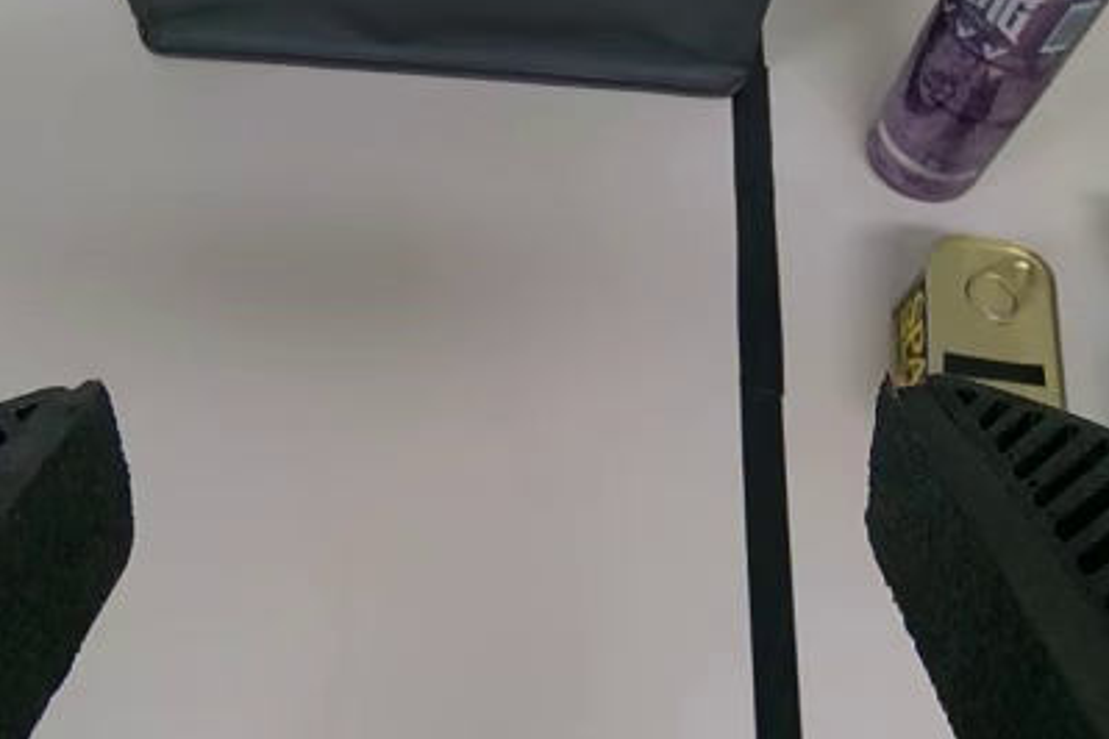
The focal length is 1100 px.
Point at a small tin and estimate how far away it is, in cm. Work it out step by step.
Location: (979, 312)
Opposite edges: (900, 306), (1057, 327)
Apparent size = sqrt((1057 - 900)^2 + (327 - 306)^2) = 158 px
Real size ≈ 6.3 cm
Distance = focal length * real size / apparent size = 1100 * 6.3 / 158 = 43.9 cm
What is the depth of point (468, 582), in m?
0.43
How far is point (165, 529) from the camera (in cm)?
43.0
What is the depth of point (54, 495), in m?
0.10
